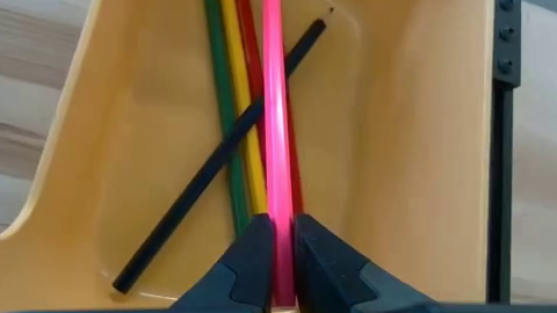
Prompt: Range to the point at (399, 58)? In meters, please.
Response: ~0.194 metres

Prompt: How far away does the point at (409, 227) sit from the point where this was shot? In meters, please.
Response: ~0.160 metres

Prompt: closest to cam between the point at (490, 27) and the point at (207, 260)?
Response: The point at (490, 27)

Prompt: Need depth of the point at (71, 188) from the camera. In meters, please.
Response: ~0.137 metres

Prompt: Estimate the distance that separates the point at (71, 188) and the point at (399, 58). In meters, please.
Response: ~0.162 metres

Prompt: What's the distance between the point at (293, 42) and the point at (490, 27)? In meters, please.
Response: ~0.093 metres

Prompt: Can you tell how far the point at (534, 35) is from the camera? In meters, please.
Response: ~0.270 metres

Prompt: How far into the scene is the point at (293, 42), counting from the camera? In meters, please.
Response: ~0.207 metres

